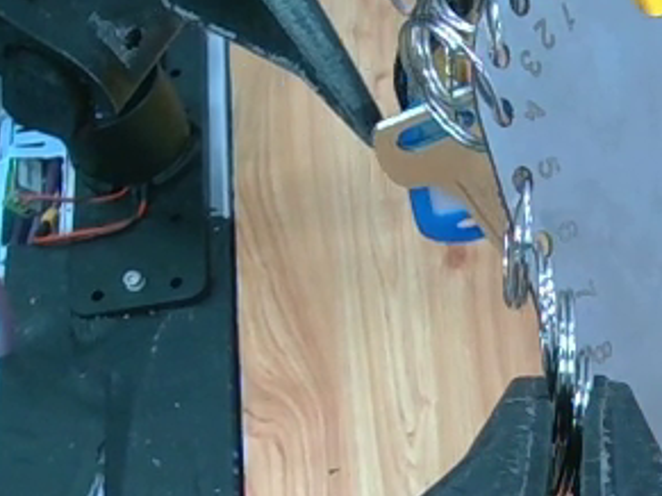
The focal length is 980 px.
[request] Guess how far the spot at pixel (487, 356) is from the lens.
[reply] 48.4 centimeters
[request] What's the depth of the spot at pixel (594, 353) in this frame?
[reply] 14.3 centimeters
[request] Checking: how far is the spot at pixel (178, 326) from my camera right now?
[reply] 52.8 centimeters
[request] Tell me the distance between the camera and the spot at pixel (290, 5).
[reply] 17.8 centimeters
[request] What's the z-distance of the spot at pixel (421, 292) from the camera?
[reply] 51.1 centimeters
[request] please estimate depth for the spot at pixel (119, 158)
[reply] 53.9 centimeters
